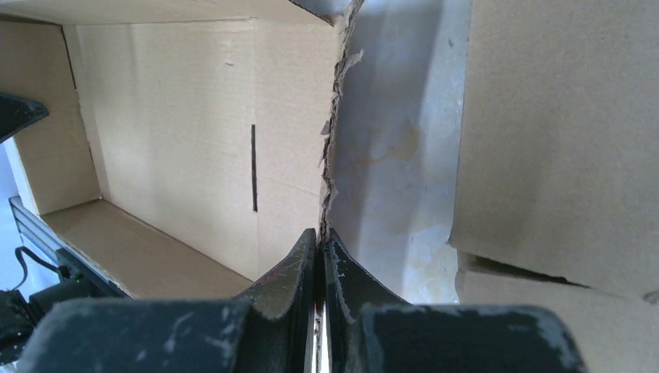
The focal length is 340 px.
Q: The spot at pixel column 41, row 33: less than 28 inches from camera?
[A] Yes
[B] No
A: A
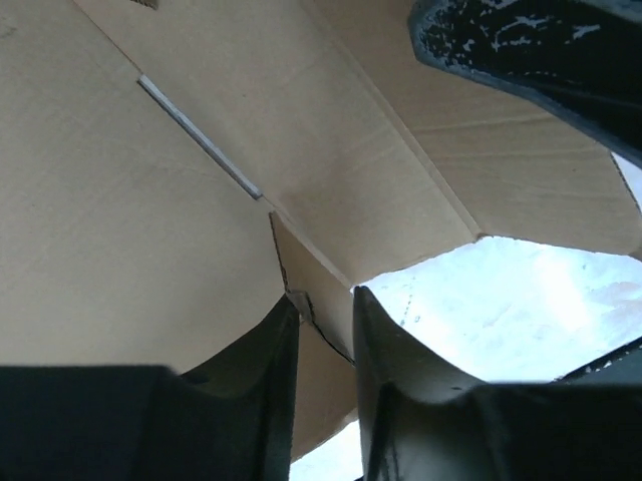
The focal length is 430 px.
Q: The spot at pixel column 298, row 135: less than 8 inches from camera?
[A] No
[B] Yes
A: B
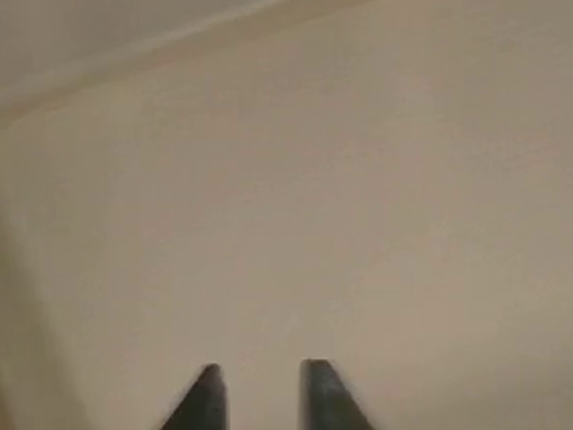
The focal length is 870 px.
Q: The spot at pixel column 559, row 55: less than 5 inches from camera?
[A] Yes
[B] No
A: B
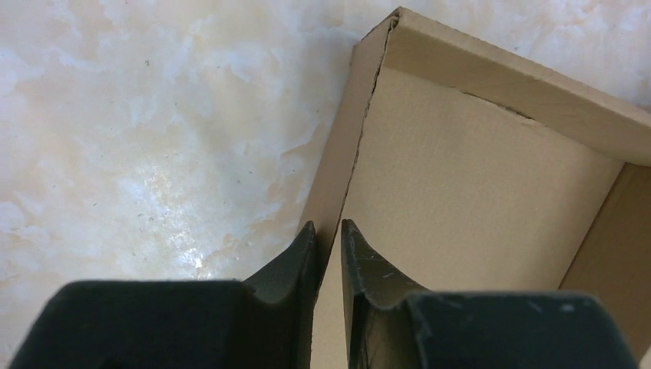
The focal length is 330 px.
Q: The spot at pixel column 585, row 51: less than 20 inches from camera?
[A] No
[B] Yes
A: B
